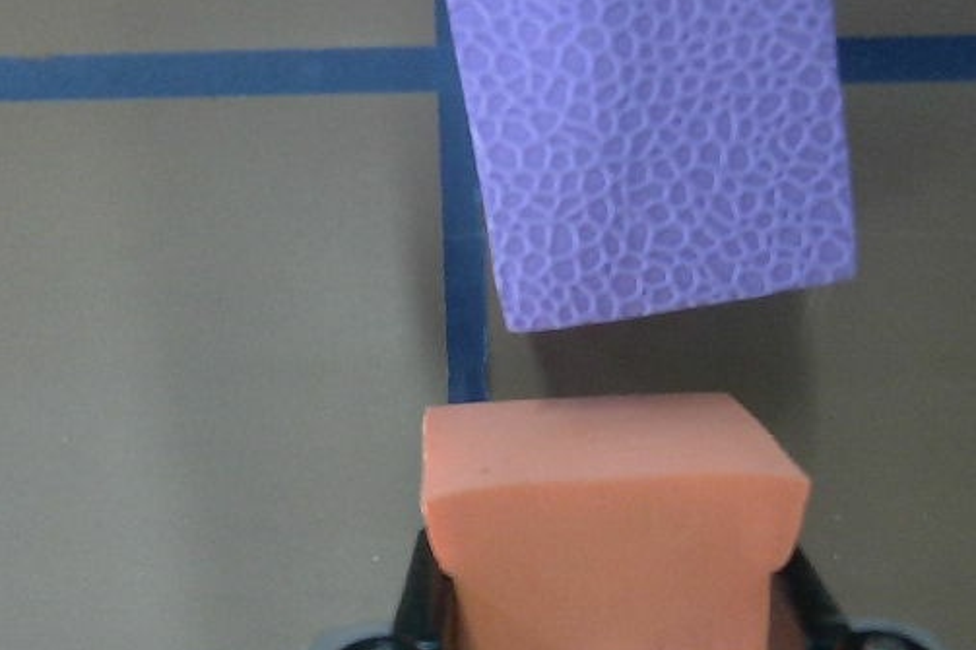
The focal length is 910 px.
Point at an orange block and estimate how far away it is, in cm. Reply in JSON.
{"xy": [610, 532], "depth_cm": 13.5}
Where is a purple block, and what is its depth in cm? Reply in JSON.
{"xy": [652, 86], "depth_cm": 14.0}
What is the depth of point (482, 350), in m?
0.218
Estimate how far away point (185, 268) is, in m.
0.215
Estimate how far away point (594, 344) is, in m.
0.218
